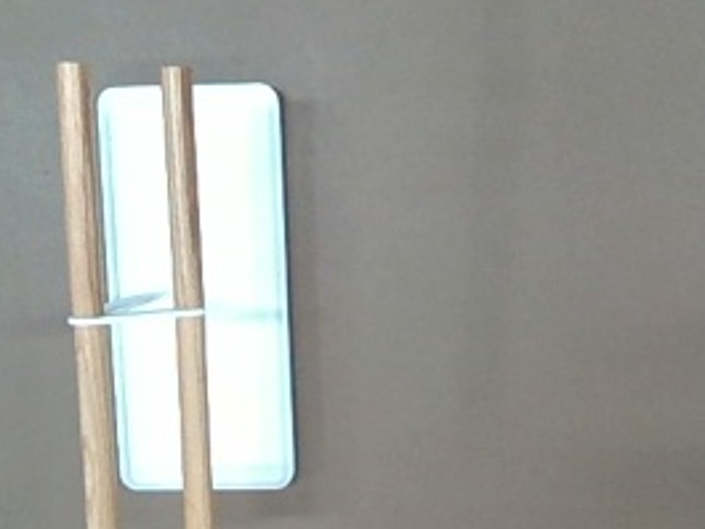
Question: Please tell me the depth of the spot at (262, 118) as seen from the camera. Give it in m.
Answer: Estimated at 0.618 m.

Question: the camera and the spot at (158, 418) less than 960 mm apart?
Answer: yep

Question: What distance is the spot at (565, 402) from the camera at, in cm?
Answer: That's 60.5 cm.

